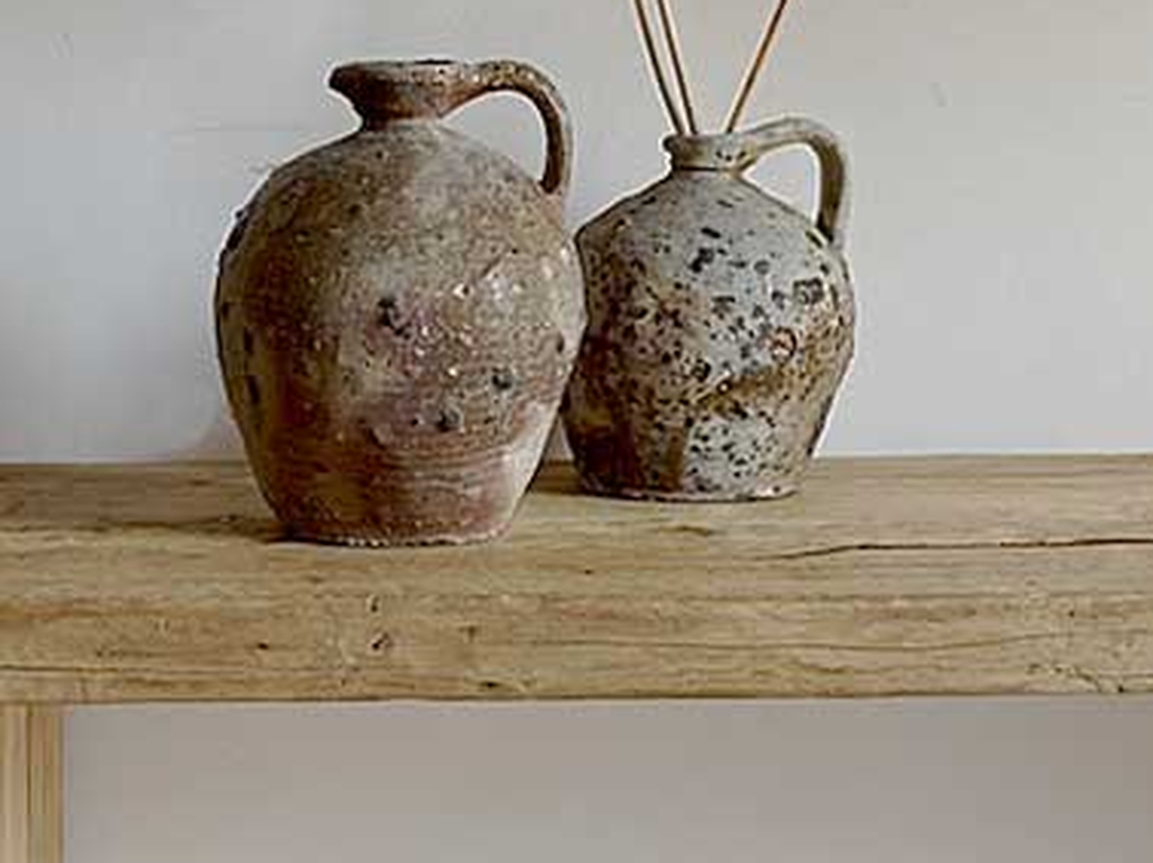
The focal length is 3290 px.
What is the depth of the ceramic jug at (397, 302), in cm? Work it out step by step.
Edge pixels: (397, 60), (397, 548)
Real span ≈ 26.4 cm
Span in pixels = 548 − 60 = 488 px
Depth = focal length × real span / span in pixels = 3290 × 26.4 / 488 = 178.0 cm
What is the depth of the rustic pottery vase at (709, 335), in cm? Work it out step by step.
Edge pixels: (709, 134), (709, 504)
Real span ≈ 21.7 cm
Span in pixels = 504 − 134 = 370 px
Depth = focal length × real span / span in pixels = 3290 × 21.7 / 370 = 193.0 cm
